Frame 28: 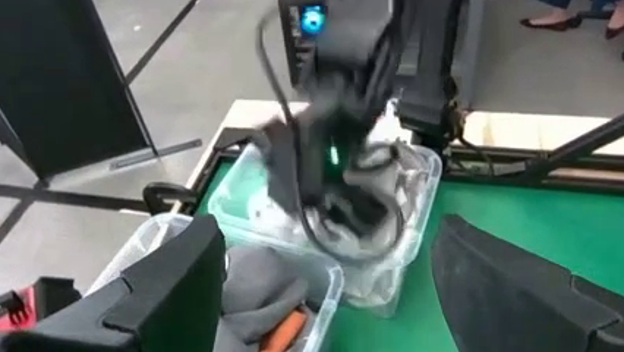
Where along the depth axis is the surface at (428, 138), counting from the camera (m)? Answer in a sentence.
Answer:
The distance from the camera to the surface at (428, 138) is 0.74 metres.
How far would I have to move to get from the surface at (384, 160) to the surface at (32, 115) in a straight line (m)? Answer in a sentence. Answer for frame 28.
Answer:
In the real scene, the surface at (384, 160) and the surface at (32, 115) are separated by 1.76 metres, point to point.
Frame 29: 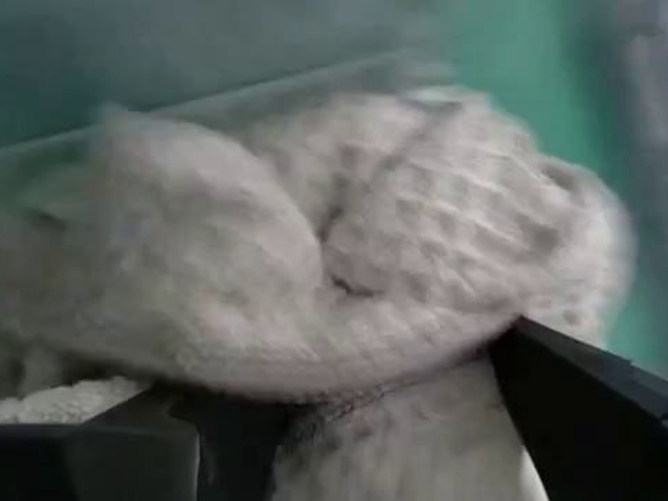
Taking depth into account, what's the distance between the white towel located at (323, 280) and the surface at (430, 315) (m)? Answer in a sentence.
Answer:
The segment joining the white towel located at (323, 280) and the surface at (430, 315) has a length of 0.02 metres.
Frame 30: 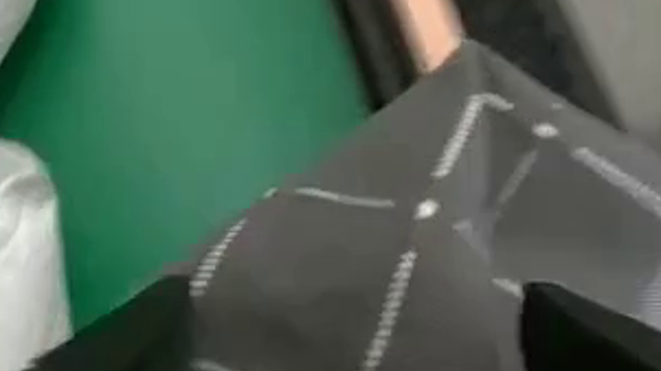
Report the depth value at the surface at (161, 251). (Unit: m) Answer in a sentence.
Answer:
The estimated depth of the surface at (161, 251) from the camera is 0.26 metres.
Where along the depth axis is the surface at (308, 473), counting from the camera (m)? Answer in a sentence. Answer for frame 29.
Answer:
The camera's distance to the surface at (308, 473) comes out to 0.08 metres.
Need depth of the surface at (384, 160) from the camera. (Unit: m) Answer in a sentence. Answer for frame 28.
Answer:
Along the camera's viewing axis, the surface at (384, 160) is 0.59 metres out.
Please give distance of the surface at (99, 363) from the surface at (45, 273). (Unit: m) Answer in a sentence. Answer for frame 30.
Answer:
The actual distance between the surface at (99, 363) and the surface at (45, 273) is close to 0.14 metres.
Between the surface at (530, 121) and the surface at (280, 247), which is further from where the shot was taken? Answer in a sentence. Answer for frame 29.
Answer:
Ranking the surface at (280, 247) and the surface at (530, 121) by depth, the farther comes out as the surface at (530, 121).
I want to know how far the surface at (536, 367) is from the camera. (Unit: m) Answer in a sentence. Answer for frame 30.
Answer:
The distance between the lens and the surface at (536, 367) is 0.10 metres.
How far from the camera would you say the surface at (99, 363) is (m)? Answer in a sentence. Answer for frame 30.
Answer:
The surface at (99, 363) is at a depth of 0.07 metres.
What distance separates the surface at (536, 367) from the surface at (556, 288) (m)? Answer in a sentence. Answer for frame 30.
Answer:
The Euclidean distance from the surface at (536, 367) to the surface at (556, 288) measures 0.01 metres.
